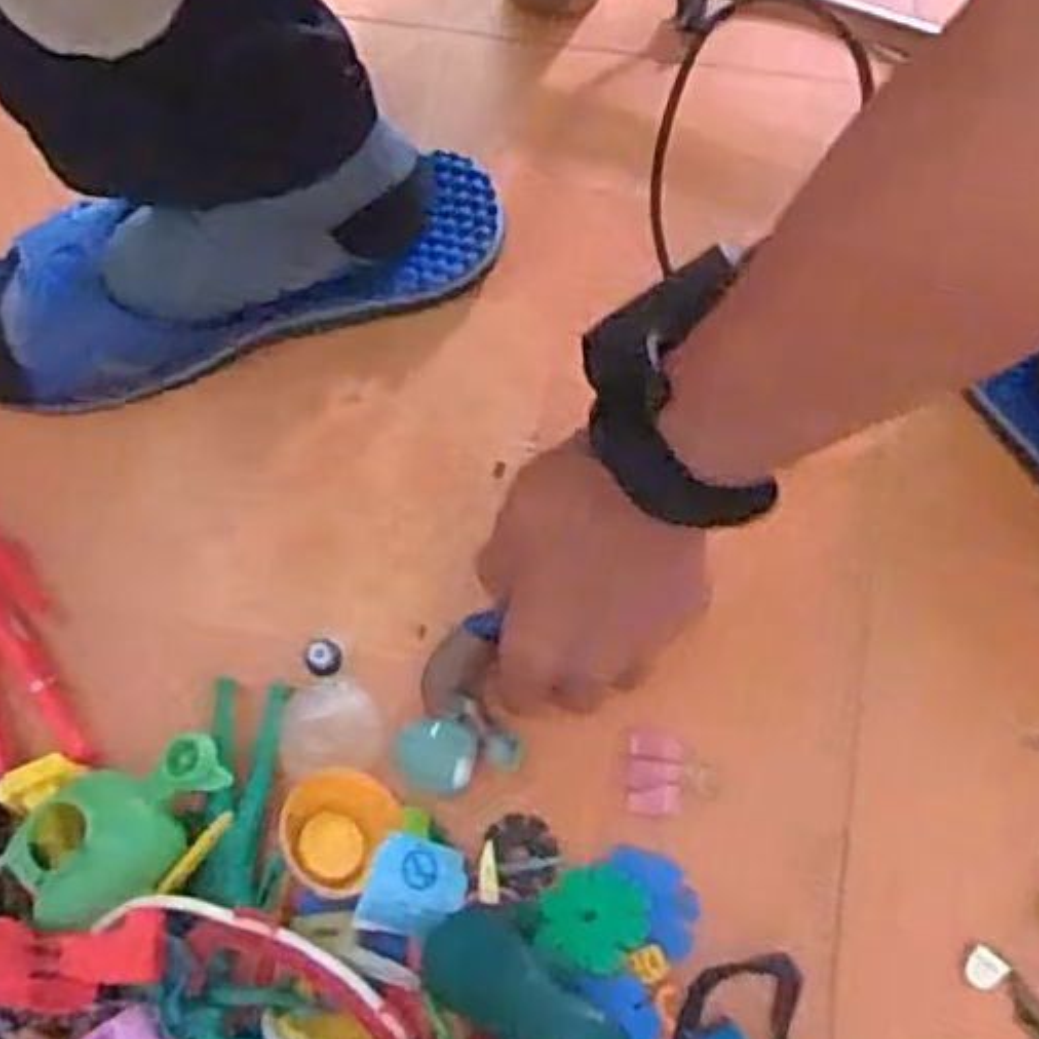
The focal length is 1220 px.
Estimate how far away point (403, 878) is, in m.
0.482
